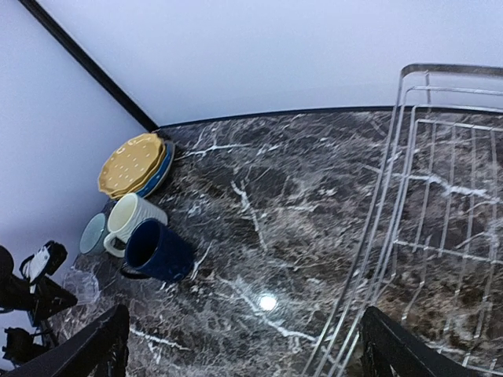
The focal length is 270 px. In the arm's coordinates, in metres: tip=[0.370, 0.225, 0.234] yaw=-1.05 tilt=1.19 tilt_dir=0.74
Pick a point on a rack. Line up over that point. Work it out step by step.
Rack: pixel (441, 220)
Where the gripper would land: (346, 350)
Offset right in the picture ≈ 0.147 m
Offset up in the picture ≈ 0.120 m
Picture right, in the arm's axes = (cos(yaw), sin(yaw)) = (cos(-1.05), sin(-1.05)) = (0.498, -0.867)
Picture up, in the arm's axes = (-sin(yaw), cos(yaw)) = (0.867, 0.498)
Move = offset right × picture right + offset up × picture up = 0.147 × (0.498, -0.867) + 0.120 × (0.867, 0.498) = (0.177, -0.068) m
Target = tip + move = (0.370, 0.225) + (0.177, -0.068) = (0.547, 0.157) m
Length of the move = √(0.177² + (-0.068)²) = 0.190 m
Lined up to begin with (within 0.02 m)? 0.190 ≥ 0.02, so no
